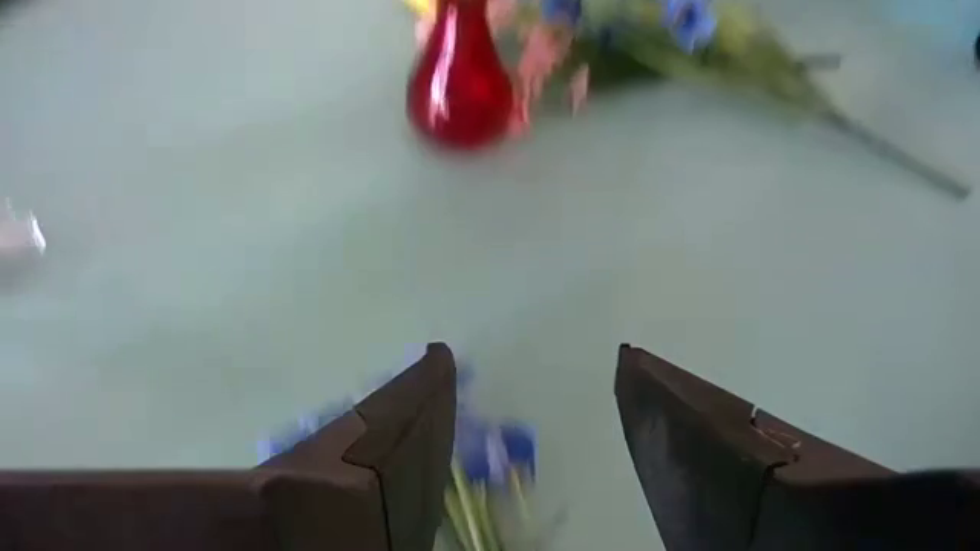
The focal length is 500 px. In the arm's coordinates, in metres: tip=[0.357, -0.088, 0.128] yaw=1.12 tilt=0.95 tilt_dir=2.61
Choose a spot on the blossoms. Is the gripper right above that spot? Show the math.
Blossoms: pixel (493, 453)
Where the gripper would land: (483, 488)
Error right in the image ≈ 0.006 m
Error up in the image ≈ 0.016 m
Image right, in the arm's axes = (cos(yaw), sin(yaw)) = (cos(1.12), sin(1.12)) = (0.436, 0.900)
Image up, in the arm's axes = (-sin(yaw), cos(yaw)) = (-0.900, 0.436)
Move = error right · image right + error up · image up = 0.006 · (0.436, 0.900) + 0.016 · (-0.900, 0.436) = (-0.012, 0.012) m
Goal = tip + move = (0.357, -0.088) + (-0.012, 0.012) = (0.345, -0.076) m
Distance to move = √((-0.012)² + 0.012²) = 0.017 m
Lined up (within 0.02 m)? 0.017 < 0.02, so yes
